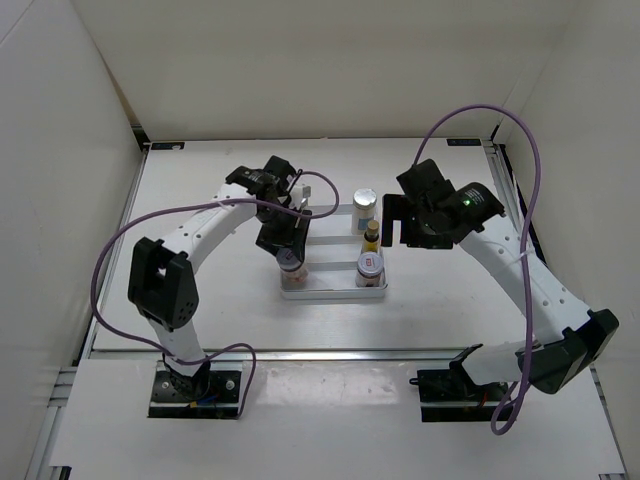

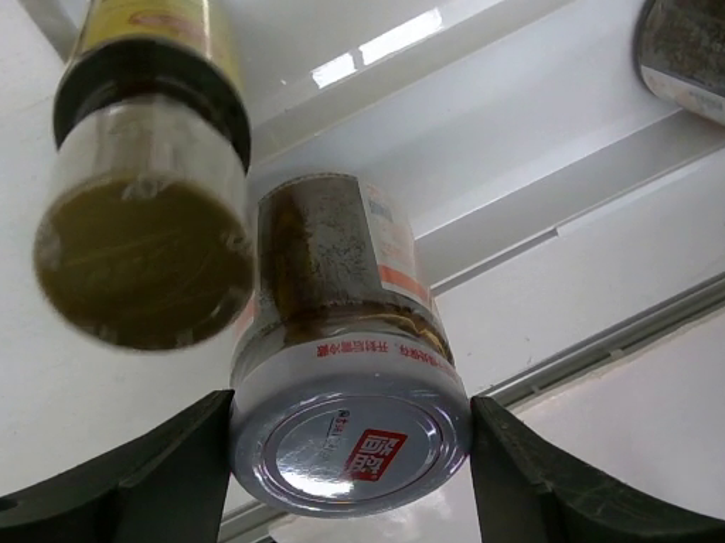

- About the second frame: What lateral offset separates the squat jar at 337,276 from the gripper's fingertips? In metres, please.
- Left: 0.003 meters.
